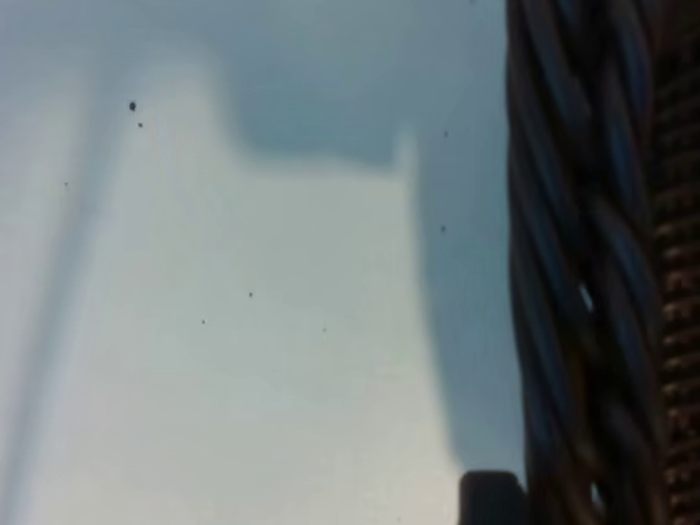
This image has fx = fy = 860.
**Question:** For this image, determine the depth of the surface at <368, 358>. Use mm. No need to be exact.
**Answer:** 217 mm, roughly.

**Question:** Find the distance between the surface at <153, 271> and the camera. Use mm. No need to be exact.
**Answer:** About 215 mm.

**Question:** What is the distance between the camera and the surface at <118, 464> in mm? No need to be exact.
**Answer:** The surface at <118, 464> sits about 227 mm away.

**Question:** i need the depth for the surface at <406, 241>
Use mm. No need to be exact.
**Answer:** It's roughly 208 mm from the lens.

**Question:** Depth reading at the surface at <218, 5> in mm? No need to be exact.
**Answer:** I'd say 198 mm.

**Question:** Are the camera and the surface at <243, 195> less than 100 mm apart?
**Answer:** no

